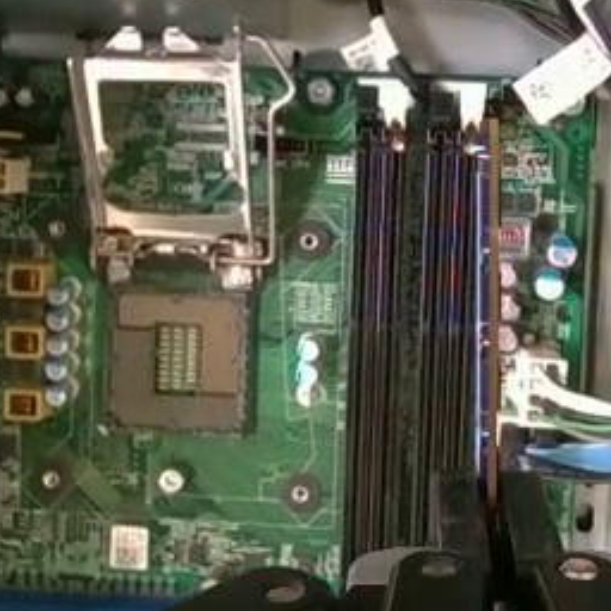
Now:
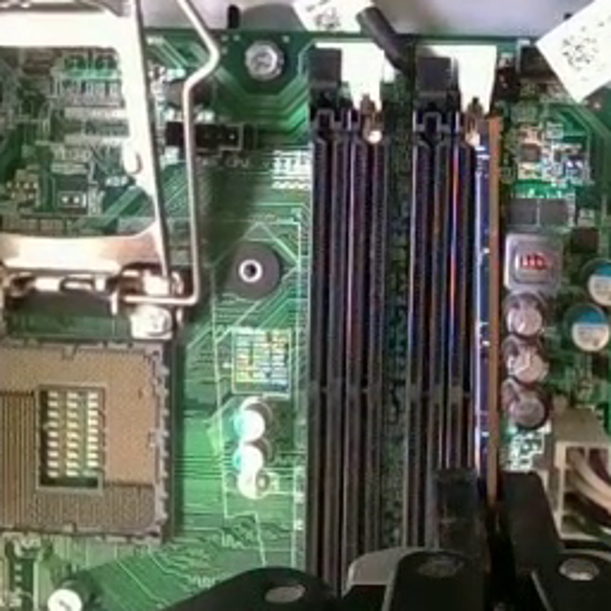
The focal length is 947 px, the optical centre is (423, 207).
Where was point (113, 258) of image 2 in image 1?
[212, 231]
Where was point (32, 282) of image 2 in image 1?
[153, 247]
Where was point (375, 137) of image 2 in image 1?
[400, 147]
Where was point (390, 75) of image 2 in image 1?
[410, 103]
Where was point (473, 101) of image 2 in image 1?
[469, 123]
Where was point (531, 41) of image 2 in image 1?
[511, 81]
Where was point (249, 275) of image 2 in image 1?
[307, 244]
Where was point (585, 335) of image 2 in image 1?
[546, 289]
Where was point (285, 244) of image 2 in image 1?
[333, 222]
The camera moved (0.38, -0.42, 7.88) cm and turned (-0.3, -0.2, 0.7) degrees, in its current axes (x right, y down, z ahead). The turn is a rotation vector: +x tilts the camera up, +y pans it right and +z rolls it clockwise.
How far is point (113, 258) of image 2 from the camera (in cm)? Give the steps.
In image 1: (212, 231)
Lens distortion: small
With the camera's turn undone = (212, 231) rotated by (0.3, 0.2, -0.7) degrees = (216, 229)
Parallax in x = 216 - 113 = 103 px
Pixels from centre = 216 - 423 = -207 px
Depth = (focal length · move right - pixels from centre · move ahead) / parallax = (947 · 0.38 - (-207) · 7.88) / 103 = (359.86 - (-1631.16)) / 103 = 1991.02 / 103 = 19.3 cm
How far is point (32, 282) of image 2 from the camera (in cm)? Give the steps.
In image 1: (153, 247)
Lens distortion: small
With the camera's turn undone = (153, 247) rotated by (0.3, 0.2, -0.7) degrees = (157, 245)
Parallax in x = 157 - 32 = 125 px
Pixels from centre = 157 - 423 = -266 px
Depth = (focal length · move right - pixels from centre · move ahead) / parallax = (947 · 0.38 - (-266) · 7.88) / 125 = (359.86 - (-2096.08)) / 125 = 2455.94 / 125 = 19.6 cm
